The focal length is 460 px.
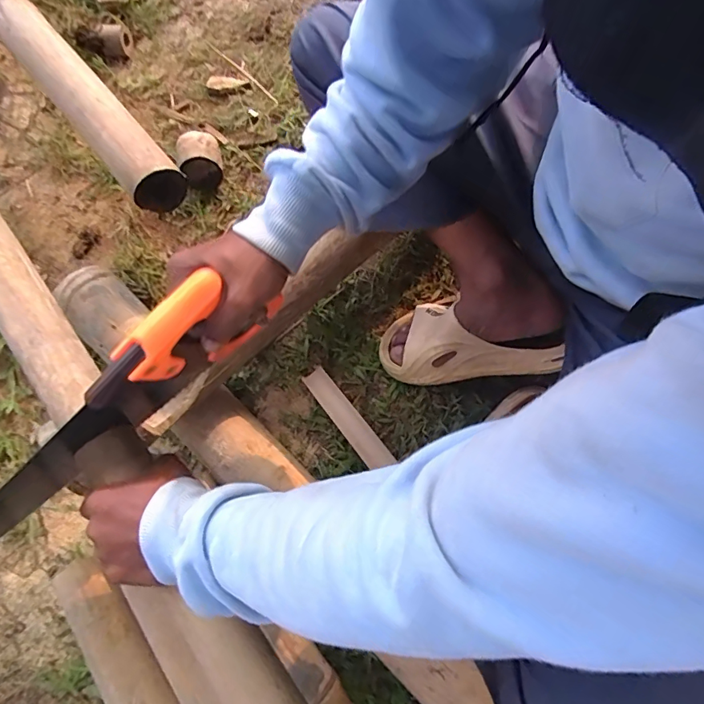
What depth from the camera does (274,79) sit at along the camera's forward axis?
0.80 m

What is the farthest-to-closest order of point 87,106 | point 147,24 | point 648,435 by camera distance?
point 147,24
point 87,106
point 648,435

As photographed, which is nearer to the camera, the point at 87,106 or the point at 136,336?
the point at 136,336

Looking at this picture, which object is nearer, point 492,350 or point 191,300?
point 191,300

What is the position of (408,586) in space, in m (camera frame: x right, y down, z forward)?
(0.023, 0.096, 0.186)

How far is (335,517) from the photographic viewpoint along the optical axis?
0.24 m

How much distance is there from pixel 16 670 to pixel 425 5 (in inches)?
32.54

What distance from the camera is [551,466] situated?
148 millimetres

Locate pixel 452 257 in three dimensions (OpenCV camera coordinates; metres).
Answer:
(0.121, -0.115, 0.552)

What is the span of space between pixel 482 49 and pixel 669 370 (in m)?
0.29

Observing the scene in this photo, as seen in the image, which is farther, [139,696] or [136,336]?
[139,696]

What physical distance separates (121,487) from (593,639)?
1.191 ft

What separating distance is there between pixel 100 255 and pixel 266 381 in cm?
33.7

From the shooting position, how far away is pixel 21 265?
480 mm

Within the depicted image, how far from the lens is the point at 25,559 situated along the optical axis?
1.976 ft

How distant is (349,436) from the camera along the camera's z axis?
2.052 ft

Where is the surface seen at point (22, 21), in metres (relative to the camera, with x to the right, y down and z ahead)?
(-0.429, -0.429, 0.594)

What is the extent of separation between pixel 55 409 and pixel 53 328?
0.09 metres

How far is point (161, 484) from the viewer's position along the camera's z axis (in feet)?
1.27

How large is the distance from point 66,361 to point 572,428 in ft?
1.50

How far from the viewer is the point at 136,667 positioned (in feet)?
1.68

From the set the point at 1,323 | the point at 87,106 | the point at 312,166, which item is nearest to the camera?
the point at 312,166

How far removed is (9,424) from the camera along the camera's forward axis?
25.54 inches
